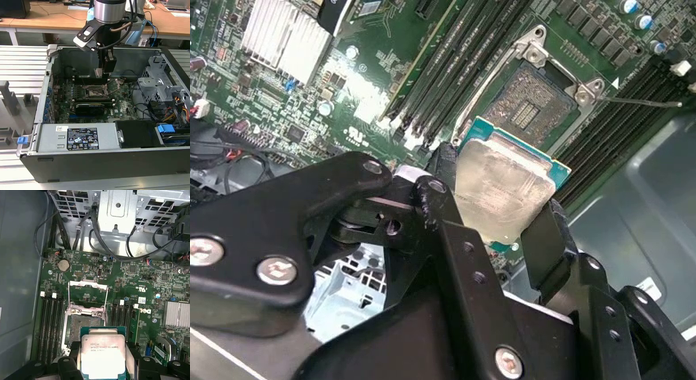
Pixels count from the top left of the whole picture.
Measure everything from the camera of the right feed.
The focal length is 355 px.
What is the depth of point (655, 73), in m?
0.241
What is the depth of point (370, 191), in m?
0.098
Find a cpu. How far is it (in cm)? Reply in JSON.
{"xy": [503, 189], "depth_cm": 14.5}
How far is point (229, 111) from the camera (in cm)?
25.5
